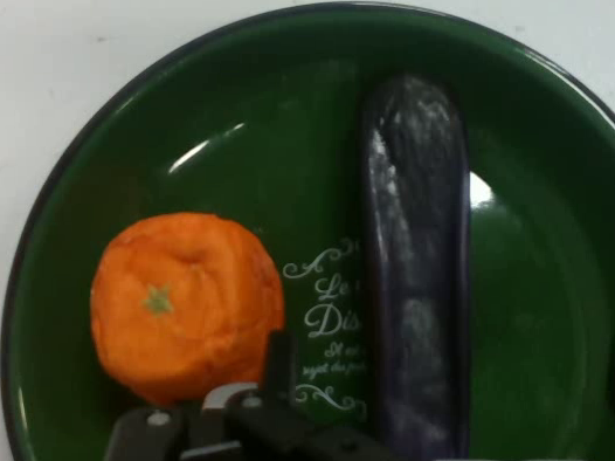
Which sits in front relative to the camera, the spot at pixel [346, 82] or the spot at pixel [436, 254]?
spot at pixel [436, 254]
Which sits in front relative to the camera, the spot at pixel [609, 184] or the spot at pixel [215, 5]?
spot at pixel [609, 184]
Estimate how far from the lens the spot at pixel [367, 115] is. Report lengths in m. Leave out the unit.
0.241
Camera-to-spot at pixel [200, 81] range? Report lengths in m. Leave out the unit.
0.252
